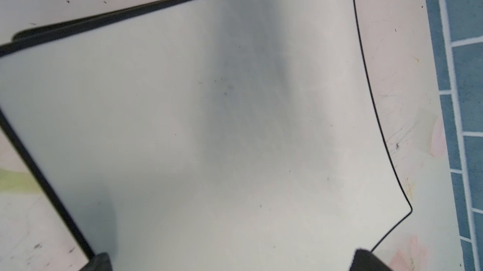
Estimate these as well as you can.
- what correction lines the end effector up with the plate at (232, 108)? horizontal and vertical
(in millimeters)
= right: 2 / up: 26
- Please estimate how far the plate at (232, 108) lies ahead of the gripper tips along its pointing axis. (in millimeters) Leave out the unit.
= 77
